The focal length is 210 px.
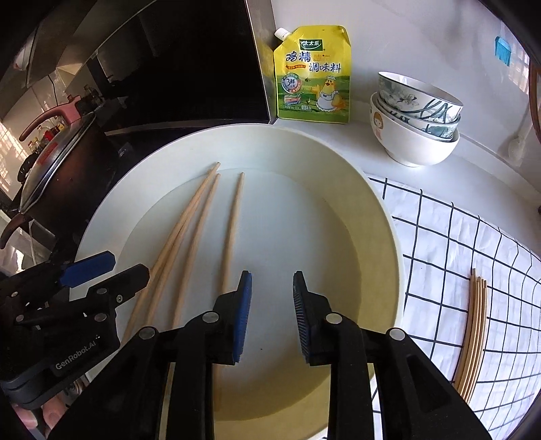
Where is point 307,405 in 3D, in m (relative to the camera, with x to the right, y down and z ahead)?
(0.025, 0.120, 0.103)

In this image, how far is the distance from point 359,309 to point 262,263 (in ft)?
0.295

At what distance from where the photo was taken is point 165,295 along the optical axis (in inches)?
6.71

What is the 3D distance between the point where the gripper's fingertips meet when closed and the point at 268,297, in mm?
36

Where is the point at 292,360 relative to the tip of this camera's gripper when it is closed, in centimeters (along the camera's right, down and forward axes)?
(1.5, 6.1, 0.4)

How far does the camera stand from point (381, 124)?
203 millimetres

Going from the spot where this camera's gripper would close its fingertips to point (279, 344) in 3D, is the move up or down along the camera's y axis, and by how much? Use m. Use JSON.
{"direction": "down", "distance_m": 0.049}

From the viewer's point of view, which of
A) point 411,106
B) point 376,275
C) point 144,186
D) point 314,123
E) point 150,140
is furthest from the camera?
point 150,140

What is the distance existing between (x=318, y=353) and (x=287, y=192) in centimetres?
16.6

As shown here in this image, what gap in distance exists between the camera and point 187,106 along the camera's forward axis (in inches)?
13.24

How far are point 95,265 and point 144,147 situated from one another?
0.357m

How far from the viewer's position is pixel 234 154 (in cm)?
22.0

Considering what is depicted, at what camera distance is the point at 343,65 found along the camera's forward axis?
0.746ft

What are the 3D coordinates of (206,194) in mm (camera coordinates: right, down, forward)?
(-71, -40, 220)

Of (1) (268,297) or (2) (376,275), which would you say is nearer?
(2) (376,275)

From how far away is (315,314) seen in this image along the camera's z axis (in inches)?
3.21

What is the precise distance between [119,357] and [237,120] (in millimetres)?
374

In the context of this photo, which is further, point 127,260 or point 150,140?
point 150,140

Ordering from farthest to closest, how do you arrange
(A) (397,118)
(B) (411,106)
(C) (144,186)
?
1. (C) (144,186)
2. (A) (397,118)
3. (B) (411,106)

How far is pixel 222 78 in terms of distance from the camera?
26.0 cm

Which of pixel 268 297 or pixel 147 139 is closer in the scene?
pixel 268 297

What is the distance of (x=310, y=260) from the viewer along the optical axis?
172 mm

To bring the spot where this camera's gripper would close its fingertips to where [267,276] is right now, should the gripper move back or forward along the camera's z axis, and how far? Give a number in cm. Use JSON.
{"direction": "forward", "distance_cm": 4.1}

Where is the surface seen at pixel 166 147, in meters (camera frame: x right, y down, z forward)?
(-0.117, -0.094, 0.199)

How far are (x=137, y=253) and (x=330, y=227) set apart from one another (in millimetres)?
209

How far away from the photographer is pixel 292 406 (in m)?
0.112

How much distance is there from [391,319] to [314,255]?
0.090 m
